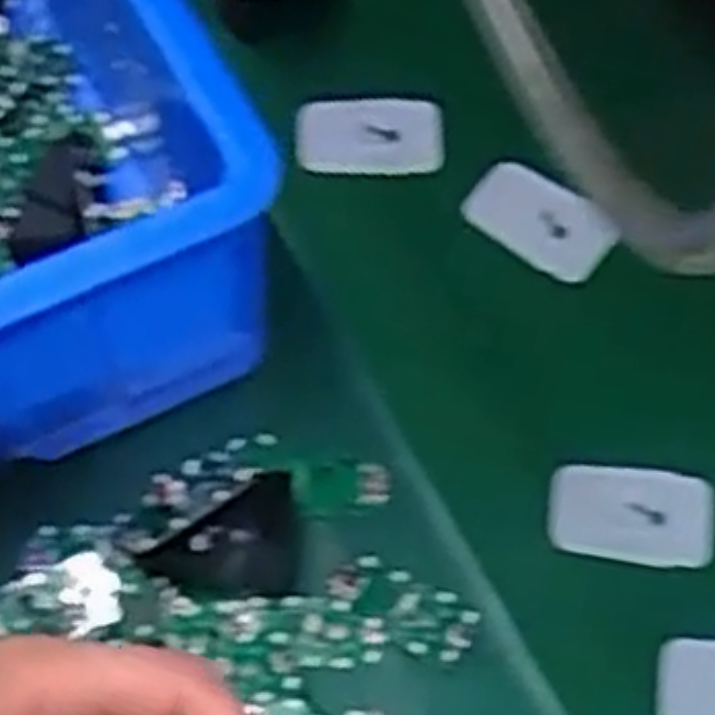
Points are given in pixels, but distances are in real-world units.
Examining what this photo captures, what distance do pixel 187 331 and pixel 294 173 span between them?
17.0 cm

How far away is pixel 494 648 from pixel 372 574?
61 mm

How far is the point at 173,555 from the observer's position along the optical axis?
59.5 centimetres

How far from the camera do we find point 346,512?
0.626 meters

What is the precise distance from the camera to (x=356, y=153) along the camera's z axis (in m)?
0.731

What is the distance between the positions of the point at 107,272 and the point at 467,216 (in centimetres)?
25.5

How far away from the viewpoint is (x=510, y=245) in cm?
72.1

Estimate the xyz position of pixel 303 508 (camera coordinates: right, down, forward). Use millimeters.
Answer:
(-24, 67, 625)

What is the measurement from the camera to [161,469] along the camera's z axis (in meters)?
0.621

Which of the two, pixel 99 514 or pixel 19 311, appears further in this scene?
pixel 99 514

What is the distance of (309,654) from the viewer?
0.593 m

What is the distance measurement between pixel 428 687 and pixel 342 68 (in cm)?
33.2

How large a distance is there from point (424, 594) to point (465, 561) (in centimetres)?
2.5

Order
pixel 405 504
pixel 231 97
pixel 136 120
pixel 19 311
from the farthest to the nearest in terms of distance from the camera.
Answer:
1. pixel 136 120
2. pixel 405 504
3. pixel 231 97
4. pixel 19 311

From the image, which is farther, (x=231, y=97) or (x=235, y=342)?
(x=235, y=342)

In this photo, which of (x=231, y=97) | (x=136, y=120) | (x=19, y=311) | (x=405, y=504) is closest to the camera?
(x=19, y=311)

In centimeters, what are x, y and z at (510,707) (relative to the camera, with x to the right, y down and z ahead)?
(6.5, 14.7, 58.7)

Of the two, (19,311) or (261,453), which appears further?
(261,453)

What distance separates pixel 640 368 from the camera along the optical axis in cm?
73.6

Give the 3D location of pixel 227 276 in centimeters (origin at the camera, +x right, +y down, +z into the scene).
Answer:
(-5.3, -3.2, 57.7)

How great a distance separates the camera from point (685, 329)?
0.722 m

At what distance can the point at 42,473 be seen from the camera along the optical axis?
621mm

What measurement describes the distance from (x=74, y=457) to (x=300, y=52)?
0.257m
